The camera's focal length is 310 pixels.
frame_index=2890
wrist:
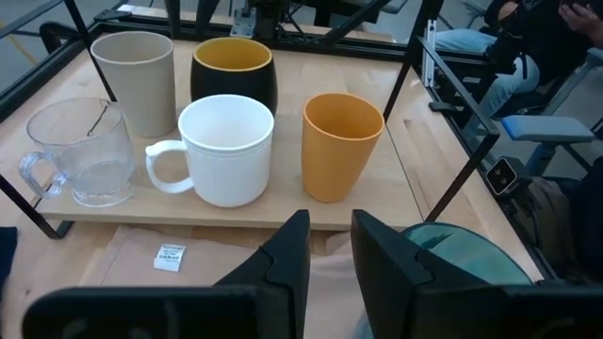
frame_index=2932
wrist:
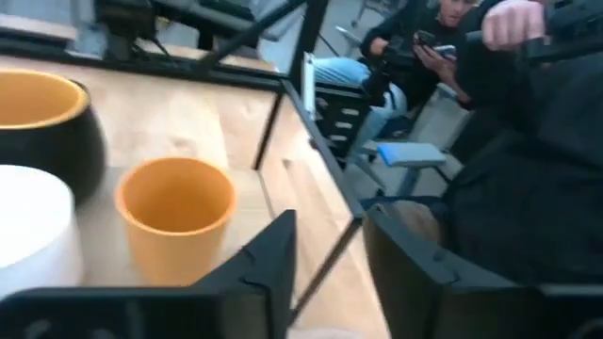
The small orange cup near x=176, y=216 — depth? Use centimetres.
About 26.4 centimetres.
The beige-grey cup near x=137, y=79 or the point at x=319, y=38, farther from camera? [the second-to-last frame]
The point at x=319, y=38 is farther.
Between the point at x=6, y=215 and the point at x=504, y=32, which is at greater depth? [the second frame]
The point at x=504, y=32 is further.
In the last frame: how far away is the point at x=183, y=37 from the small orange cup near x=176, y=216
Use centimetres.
Looks like 84.5 centimetres.
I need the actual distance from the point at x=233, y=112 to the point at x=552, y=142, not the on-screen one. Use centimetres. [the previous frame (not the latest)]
About 106.9 centimetres apart.
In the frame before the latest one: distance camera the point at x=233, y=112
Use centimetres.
I'd say 31.1 centimetres.
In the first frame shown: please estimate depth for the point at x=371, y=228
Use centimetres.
Roughly 8.8 centimetres from the viewpoint.
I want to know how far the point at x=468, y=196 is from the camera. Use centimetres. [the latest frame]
The point at x=468, y=196 sits about 69.7 centimetres away.
